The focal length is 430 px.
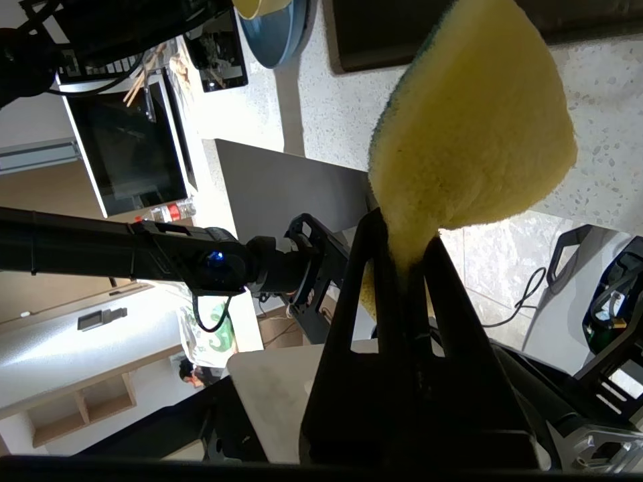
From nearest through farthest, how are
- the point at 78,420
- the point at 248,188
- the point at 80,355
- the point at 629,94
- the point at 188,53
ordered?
the point at 629,94, the point at 188,53, the point at 248,188, the point at 80,355, the point at 78,420

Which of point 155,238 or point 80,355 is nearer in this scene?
point 155,238

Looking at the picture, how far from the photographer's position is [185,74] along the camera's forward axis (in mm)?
1085

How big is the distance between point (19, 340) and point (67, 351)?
12.26 inches

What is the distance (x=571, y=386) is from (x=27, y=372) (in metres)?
3.362

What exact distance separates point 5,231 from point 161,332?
317.8cm

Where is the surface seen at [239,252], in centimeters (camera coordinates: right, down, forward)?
(-11.1, 1.4, 60.0)

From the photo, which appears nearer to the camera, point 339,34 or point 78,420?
point 339,34

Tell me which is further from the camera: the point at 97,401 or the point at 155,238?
the point at 97,401

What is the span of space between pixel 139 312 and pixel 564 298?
3.166 meters

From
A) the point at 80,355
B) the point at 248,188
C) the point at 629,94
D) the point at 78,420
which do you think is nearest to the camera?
the point at 629,94

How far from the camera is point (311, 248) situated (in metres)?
0.655

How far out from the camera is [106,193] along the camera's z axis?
1.365 m

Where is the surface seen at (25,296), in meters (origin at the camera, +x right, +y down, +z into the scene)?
(-2.036, 0.381, 3.132)

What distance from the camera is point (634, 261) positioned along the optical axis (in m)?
0.834

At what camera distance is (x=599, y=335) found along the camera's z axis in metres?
0.928

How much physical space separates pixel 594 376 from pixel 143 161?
4.334ft

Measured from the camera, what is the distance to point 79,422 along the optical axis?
493.2 cm

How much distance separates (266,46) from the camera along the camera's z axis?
53.5cm

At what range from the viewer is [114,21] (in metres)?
0.459

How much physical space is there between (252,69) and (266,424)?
1.800 ft

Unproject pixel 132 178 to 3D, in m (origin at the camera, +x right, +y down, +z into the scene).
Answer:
(-0.583, -0.196, 1.389)

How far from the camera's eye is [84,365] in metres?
3.154
